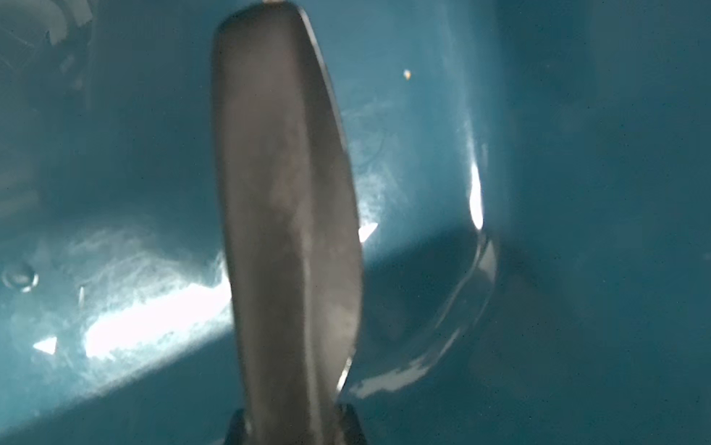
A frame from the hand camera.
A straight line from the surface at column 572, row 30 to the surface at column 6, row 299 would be 12 cm long.
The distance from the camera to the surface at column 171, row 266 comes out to 11 cm.
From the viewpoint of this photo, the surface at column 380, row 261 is 13 cm away.
